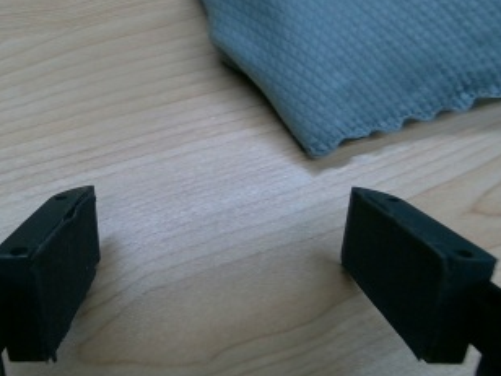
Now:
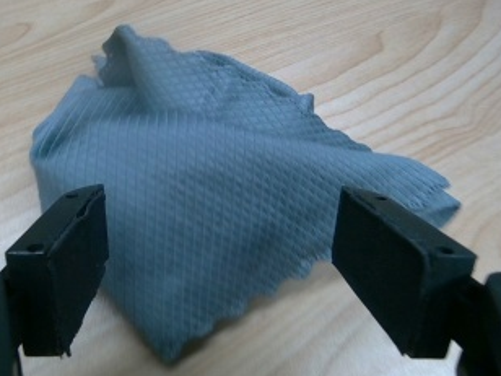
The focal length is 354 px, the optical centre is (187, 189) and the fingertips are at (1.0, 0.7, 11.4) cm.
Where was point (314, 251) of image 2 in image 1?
[477, 86]
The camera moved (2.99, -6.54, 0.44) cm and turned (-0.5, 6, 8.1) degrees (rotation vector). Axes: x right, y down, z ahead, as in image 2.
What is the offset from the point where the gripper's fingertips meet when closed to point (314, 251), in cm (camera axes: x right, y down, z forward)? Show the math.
In image 1: (477, 86)
Lens distortion: small
Without the rotation = (477, 86) rotated by (0.5, -6, -8.1) degrees = (405, 56)
Shift in y = 56 - 251 = -195 px
Pixels from centre = 56 - 189 = -133 px
Depth = (focal length * move down - pixels from centre * move ahead) / shift = (354 * (-6.54) - (-133) * 0.44) / (-195) = (-2315.16 - (-58.52)) / (-195) = -2256.64 / (-195) = 11.6 cm
Right of the camera = (x - centre x) * depth / focal length = (314 - 187) * 11.6 / 354 = 4.2 cm
Down from the camera = (y - centre y) * depth / focal length = (251 - 189) * 11.6 / 354 = 2.0 cm
Offset = (right, down, depth) - fingertips = (4.2, 2.0, 11.6) - (1.0, 0.7, 11.4) = (3.2, 1.3, 0.2) cm
Between the fingers? maybe
